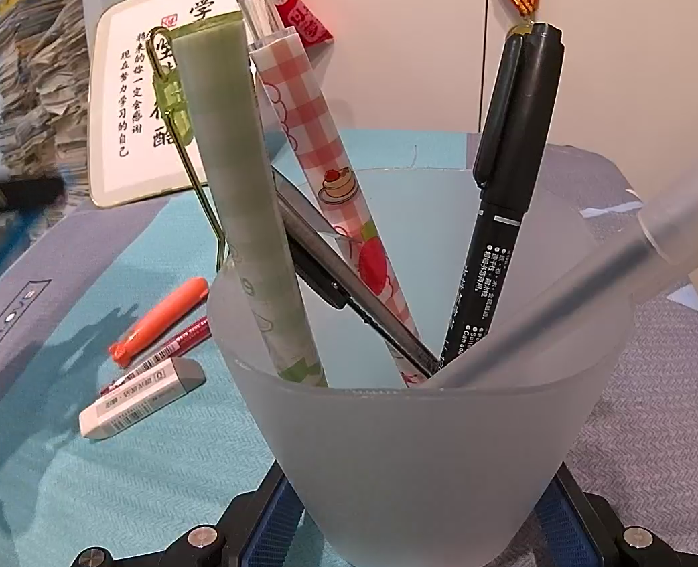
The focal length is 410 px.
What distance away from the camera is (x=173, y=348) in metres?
0.187

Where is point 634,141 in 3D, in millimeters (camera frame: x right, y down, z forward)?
(410, -235, 488)

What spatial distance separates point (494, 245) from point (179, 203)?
0.324 meters

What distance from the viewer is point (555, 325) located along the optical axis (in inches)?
2.43

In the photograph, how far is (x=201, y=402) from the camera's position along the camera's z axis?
0.544 feet

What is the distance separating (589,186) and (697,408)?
23.6 centimetres

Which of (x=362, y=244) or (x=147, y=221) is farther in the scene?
(x=147, y=221)

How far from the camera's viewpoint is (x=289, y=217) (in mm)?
76

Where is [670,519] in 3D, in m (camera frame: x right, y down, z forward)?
(0.110, 0.080, 0.093)

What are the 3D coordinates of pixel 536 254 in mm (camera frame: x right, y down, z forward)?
(47, -8, 98)

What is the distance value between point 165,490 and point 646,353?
219mm

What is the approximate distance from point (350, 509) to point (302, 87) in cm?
8.3

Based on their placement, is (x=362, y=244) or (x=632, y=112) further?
(x=632, y=112)

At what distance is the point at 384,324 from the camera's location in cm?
9.2

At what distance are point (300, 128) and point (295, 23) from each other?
57.2cm

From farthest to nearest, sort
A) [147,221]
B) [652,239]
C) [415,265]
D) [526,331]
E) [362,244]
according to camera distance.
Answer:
[147,221], [415,265], [362,244], [526,331], [652,239]

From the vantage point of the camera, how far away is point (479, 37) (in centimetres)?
50.2

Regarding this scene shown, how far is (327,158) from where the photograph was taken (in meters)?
0.081

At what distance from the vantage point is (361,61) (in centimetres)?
58.3

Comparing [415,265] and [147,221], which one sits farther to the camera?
[147,221]

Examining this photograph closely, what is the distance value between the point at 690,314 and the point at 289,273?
22.6 centimetres

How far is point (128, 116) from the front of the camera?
1.162 ft

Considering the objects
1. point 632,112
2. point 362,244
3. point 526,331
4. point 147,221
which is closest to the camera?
point 526,331
